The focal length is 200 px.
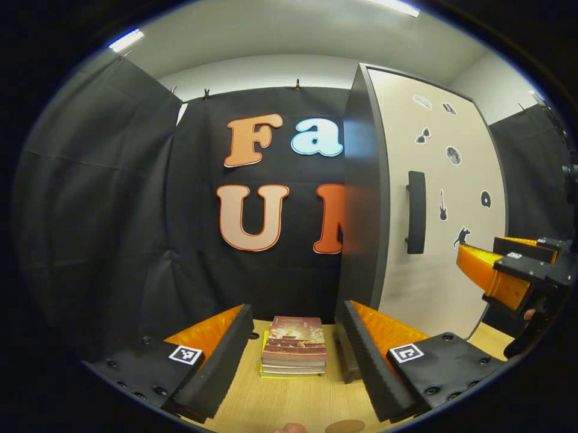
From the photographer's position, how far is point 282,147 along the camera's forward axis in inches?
31.53

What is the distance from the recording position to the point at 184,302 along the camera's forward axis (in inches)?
30.09

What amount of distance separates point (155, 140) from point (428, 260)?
3.782 ft

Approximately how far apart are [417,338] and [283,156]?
2.710ft

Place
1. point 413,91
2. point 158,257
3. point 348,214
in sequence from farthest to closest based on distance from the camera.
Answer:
point 158,257, point 348,214, point 413,91

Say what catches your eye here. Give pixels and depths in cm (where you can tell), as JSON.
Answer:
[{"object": "cabinet", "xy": [430, 198], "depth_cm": 28.2}, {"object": "table", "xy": [273, 403]}]

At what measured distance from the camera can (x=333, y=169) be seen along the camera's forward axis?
0.774 m

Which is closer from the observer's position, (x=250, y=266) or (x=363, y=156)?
(x=363, y=156)

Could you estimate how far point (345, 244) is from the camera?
60.0cm

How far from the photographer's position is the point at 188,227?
81.6cm

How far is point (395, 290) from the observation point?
288 mm

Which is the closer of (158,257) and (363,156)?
(363,156)

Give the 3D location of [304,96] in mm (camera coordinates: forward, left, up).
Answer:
(812, -73, 704)

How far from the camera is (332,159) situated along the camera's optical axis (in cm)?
77.7

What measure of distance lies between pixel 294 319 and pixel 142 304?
0.659 meters

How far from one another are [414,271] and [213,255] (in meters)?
0.792

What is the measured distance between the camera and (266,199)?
31.13 inches

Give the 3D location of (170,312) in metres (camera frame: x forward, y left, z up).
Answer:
(0.685, 0.572, -0.516)
